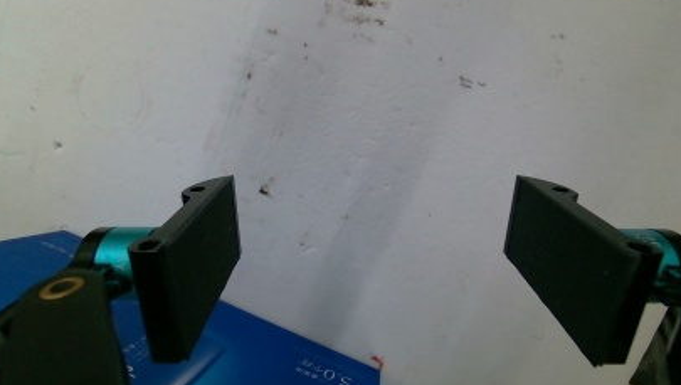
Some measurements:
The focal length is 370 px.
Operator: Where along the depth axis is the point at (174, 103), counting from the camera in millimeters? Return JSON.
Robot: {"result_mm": 246}
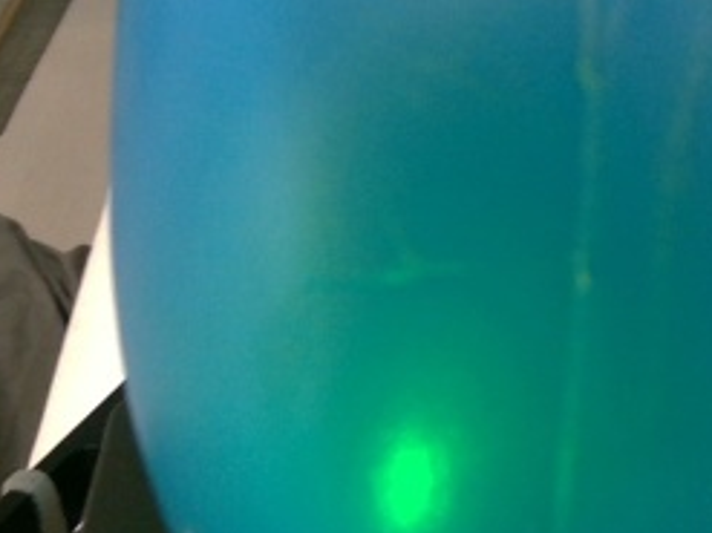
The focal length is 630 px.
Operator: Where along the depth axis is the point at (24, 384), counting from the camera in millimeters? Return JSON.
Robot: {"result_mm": 359}
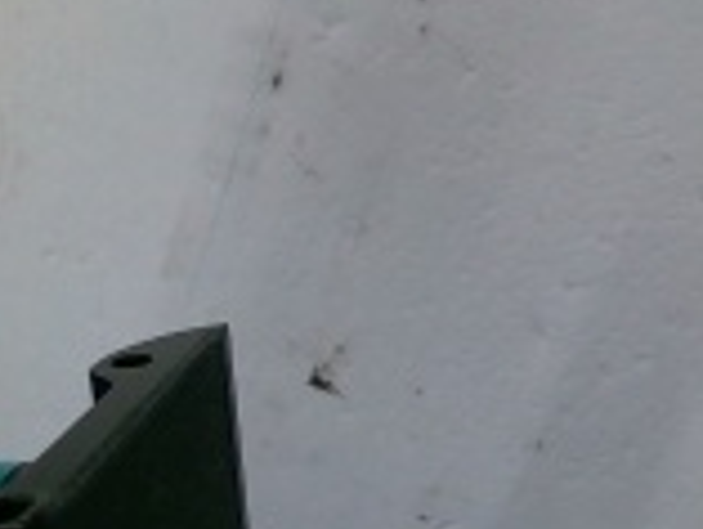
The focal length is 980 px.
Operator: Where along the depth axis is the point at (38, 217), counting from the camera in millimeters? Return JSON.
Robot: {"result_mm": 275}
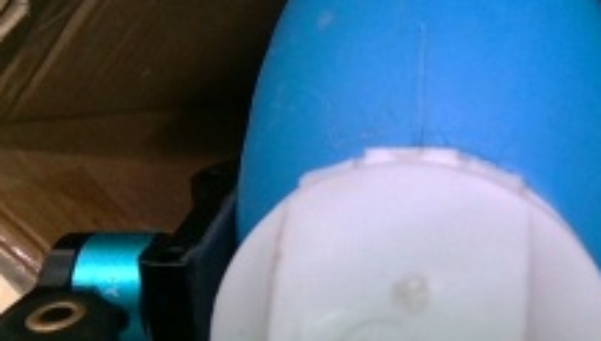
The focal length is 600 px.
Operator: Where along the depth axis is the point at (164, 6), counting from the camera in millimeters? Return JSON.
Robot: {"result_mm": 105}
